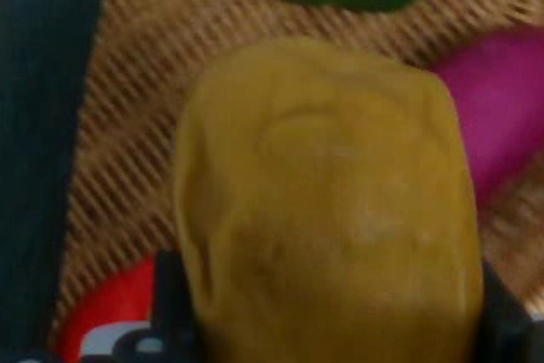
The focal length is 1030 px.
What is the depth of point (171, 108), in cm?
39.7
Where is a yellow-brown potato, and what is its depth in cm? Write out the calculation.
Pixel: (325, 204)
Endpoints: (186, 264), (477, 238)
Size in the image = √((477 - 186)² + (264 - 238)²) = 292 px
Real size ≈ 4.6 cm
Depth = focal length × real size / size in the image = 1030 × 4.6 / 292 = 16.2 cm
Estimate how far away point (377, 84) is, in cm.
17.2
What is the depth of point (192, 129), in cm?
17.5
